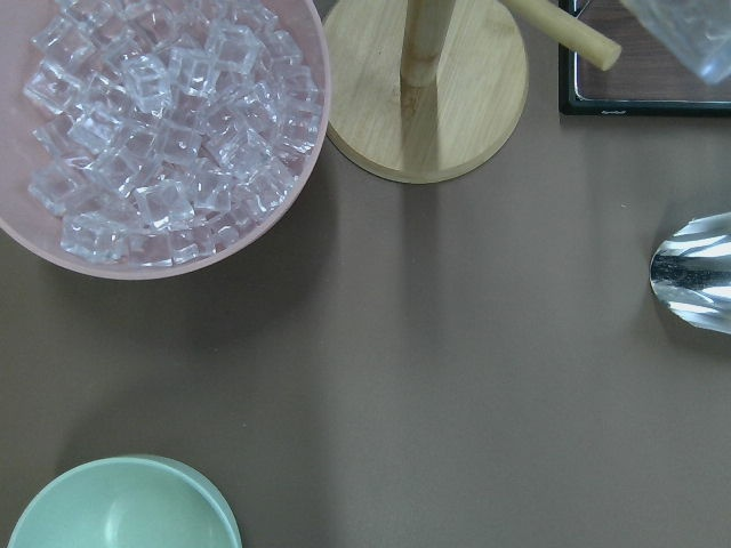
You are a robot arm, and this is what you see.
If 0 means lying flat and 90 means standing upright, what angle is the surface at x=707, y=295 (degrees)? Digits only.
28
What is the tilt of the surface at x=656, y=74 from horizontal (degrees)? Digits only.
2
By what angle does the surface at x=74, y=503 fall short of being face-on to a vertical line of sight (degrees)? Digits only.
61
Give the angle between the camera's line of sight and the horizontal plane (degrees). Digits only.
87
